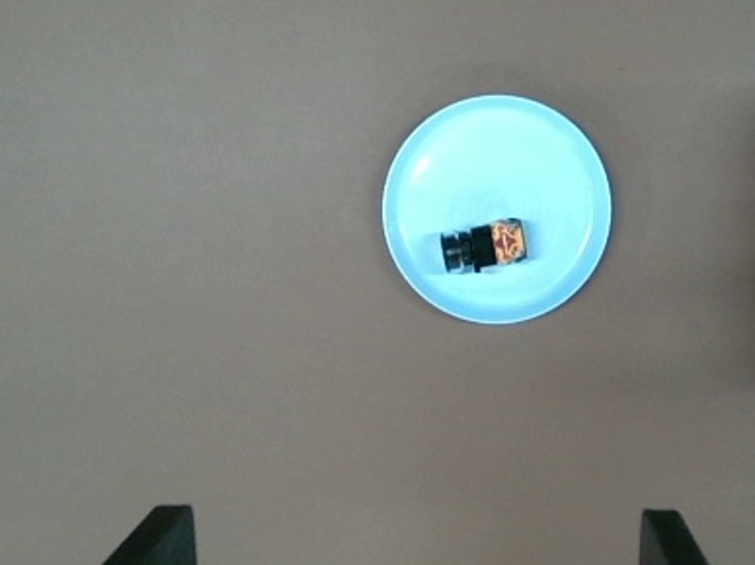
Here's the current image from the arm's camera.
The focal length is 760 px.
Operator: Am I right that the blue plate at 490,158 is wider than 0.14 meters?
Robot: yes
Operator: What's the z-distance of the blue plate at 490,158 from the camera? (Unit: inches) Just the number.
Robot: 24.6
